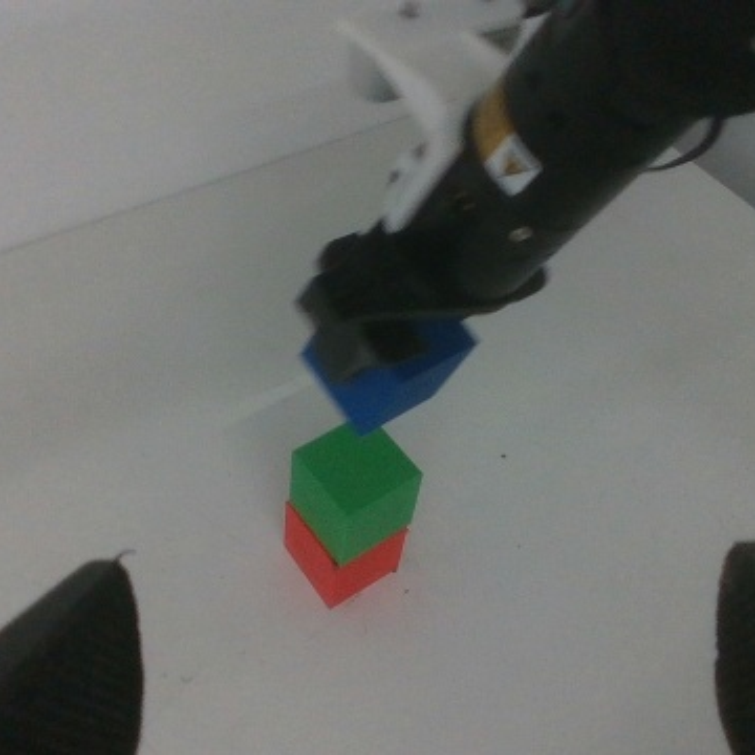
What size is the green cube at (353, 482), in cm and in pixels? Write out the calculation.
Physical size ≈ 6.5 cm
Endpoints: (323, 435), (387, 536)
Size in pixels = √((387 - 323)² + (536 - 435)²) = 120 px
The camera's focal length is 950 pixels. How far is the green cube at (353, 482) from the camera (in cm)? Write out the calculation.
Distance from the camera = focal length · physical size / size in pixels = 950 · 6.5 / 120 = 51.5 cm
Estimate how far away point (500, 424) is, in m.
0.648
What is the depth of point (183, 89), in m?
0.700
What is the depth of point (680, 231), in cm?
79.4
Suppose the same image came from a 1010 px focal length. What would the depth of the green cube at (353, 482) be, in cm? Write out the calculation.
Distance from the camera = focal length · physical size / size in pixels = 1010 · 6.5 / 120 = 54.7 cm
